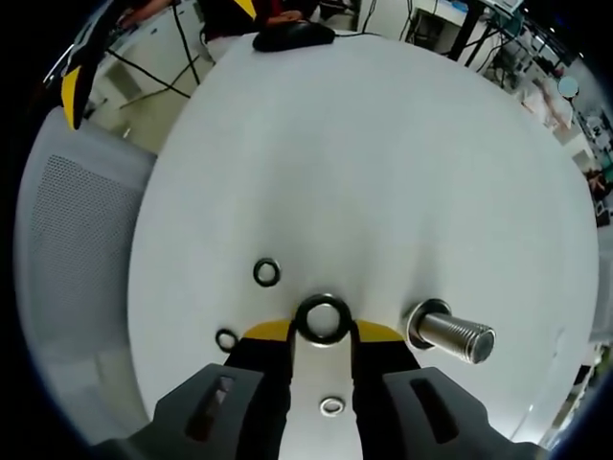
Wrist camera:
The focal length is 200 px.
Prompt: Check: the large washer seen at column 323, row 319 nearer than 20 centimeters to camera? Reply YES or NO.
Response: YES

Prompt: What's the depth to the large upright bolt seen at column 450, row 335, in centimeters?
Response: About 7.2 centimeters from the camera.

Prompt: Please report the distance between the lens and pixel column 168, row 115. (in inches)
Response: I'd say 39.0 inches.

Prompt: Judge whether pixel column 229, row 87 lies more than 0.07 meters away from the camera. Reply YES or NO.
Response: YES

